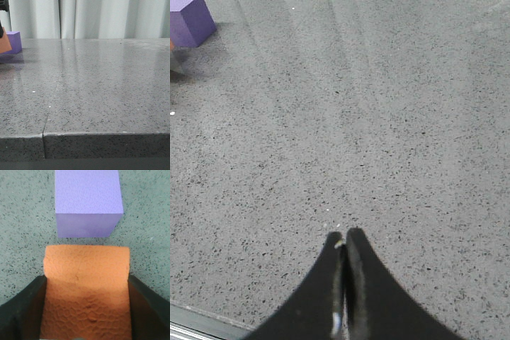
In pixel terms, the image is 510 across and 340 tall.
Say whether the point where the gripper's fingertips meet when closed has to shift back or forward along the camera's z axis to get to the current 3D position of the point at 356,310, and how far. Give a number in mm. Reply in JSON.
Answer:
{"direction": "back", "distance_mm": 36}

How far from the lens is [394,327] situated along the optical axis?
6.4 centimetres

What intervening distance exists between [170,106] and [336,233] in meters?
0.42

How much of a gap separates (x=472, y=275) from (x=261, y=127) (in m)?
0.27

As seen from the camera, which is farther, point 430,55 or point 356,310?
point 430,55

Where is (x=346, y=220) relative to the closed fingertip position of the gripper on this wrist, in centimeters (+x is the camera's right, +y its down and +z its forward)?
(0.1, 1.4, 18.2)

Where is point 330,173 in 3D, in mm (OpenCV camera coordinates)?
(-9, 4, 337)

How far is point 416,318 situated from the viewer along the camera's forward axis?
0.221 ft

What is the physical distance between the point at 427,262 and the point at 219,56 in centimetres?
43.8

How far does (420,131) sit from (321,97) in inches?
5.23

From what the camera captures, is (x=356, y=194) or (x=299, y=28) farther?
(x=299, y=28)

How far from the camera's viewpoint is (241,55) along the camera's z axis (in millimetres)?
524

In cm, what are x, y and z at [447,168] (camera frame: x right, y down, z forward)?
(9.9, -0.2, 31.8)

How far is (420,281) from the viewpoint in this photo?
254 mm

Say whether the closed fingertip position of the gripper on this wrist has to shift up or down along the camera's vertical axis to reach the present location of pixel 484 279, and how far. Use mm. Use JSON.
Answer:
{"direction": "down", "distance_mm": 48}

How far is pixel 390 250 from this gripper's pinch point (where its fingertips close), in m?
0.16

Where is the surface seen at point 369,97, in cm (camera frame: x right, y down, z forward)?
(3.5, -8.5, 40.7)

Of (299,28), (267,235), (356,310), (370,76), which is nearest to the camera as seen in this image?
(356,310)

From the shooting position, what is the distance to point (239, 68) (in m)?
0.50

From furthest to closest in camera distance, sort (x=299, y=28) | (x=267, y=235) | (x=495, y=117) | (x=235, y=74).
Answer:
1. (x=299, y=28)
2. (x=235, y=74)
3. (x=495, y=117)
4. (x=267, y=235)

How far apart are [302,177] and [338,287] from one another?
26.1cm

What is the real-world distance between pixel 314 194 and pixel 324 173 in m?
0.03

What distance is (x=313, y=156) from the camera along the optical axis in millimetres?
357

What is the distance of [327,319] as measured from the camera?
67 mm

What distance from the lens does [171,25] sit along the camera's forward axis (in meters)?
0.55

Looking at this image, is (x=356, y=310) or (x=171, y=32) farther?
(x=171, y=32)

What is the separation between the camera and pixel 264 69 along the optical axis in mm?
487
